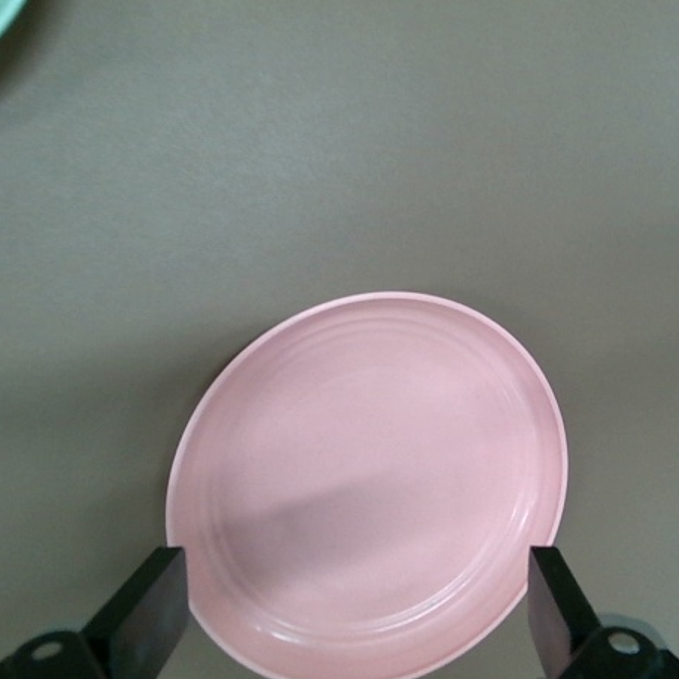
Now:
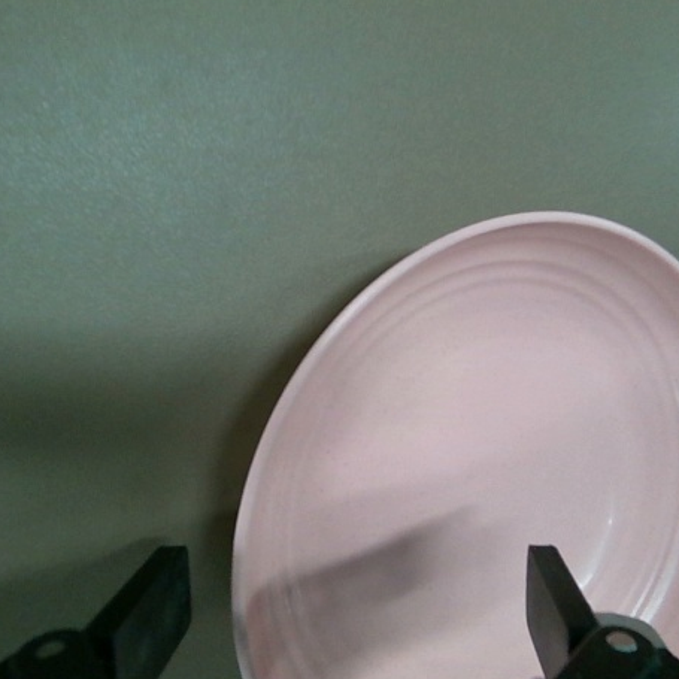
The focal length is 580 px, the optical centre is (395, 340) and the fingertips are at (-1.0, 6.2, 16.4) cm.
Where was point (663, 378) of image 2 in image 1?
[497, 389]
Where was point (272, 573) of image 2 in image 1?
[201, 525]
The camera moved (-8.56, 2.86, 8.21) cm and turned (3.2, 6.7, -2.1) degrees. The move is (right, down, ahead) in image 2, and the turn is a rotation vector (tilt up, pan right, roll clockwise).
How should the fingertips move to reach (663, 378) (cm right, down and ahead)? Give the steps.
Match in image 1: (497, 389)
Lens distortion: small
Without the rotation = (497, 389) rotated by (-3.2, -6.7, 2.1) degrees = (426, 423)
Parallax in x = 426 - 663 = -237 px
Pixels from centre = 426 - 395 = 31 px
Depth = (focal length * move right - pixels from centre * move ahead) / parallax = (580 * (-8.56) - 31 * 8.21) / (-237) = (-4964.8 - 254.51) / (-237) = -5219.31 / (-237) = 22.0 cm
Right of the camera = (x - centre x) * depth / focal length = (663 - 395) * 22.0 / 580 = 10.2 cm
Down from the camera = (y - centre y) * depth / focal length = (378 - 340) * 22.0 / 580 = 1.4 cm
From the fingertips = (right, down, depth) - fingertips = (10.2, 1.4, 22.0) - (-1.0, 6.2, 16.4) = (11.2, -4.8, 5.6) cm
Between the fingers? no
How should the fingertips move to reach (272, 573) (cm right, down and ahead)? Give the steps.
Match in image 1: (201, 525)
Lens distortion: small
Without the rotation = (201, 525) rotated by (-3.2, -6.7, 2.1) degrees = (109, 562)
Parallax in x = 109 - 272 = -163 px
Pixels from centre = 109 - 395 = -286 px
Depth = (focal length * move right - pixels from centre * move ahead) / parallax = (580 * (-8.56) - (-286) * 8.21) / (-163) = (-4964.8 - (-2348.06)) / (-163) = -2616.74 / (-163) = 16.1 cm
Right of the camera = (x - centre x) * depth / focal length = (272 - 395) * 16.1 / 580 = -3.4 cm
Down from the camera = (y - centre y) * depth / focal length = (573 - 340) * 16.1 / 580 = 6.5 cm
From the fingertips = (right, down, depth) - fingertips = (-3.4, 6.5, 16.1) - (-1.0, 6.2, 16.4) = (-2.4, 0.3, -0.3) cm
Between the fingers? maybe
